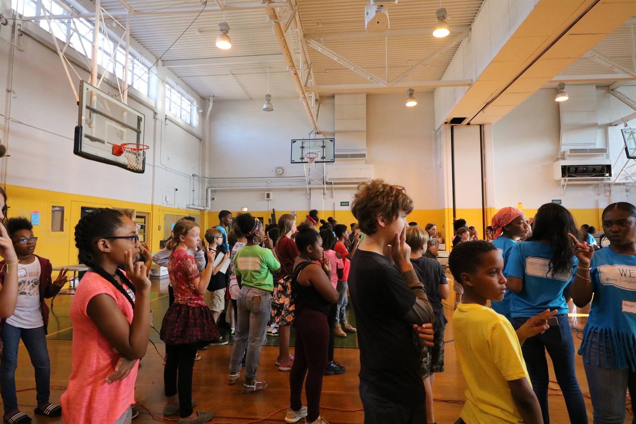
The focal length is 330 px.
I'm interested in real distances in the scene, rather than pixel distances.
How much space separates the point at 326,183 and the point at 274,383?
9.94 meters

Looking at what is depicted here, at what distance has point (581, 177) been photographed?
11.2m

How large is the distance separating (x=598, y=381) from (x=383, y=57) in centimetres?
972

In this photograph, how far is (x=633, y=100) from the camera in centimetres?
1149

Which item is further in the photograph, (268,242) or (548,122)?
(548,122)

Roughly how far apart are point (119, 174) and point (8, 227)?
7.22 meters

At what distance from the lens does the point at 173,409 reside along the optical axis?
2570 millimetres

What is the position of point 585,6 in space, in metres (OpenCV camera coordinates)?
(3.84, -2.96, 4.75)

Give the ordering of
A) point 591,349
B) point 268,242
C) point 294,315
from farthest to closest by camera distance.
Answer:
point 268,242 > point 294,315 > point 591,349

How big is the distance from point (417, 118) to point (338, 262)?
31.8 feet

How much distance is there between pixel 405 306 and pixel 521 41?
6465 millimetres

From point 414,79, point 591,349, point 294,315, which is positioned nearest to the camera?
point 591,349

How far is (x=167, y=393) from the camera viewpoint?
98.7 inches

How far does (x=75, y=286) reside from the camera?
7270mm

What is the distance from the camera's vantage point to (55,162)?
7031 millimetres

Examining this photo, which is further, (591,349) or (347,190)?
(347,190)

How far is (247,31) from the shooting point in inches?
343

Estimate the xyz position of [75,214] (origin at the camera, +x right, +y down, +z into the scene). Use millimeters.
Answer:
(-5504, 64, 7504)

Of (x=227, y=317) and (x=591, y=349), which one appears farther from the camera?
(x=227, y=317)

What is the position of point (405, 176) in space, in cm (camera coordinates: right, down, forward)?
(327, -133, 1238)

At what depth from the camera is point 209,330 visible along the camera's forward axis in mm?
2455

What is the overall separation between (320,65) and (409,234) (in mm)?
9059

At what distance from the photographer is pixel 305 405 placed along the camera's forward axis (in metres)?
2.67
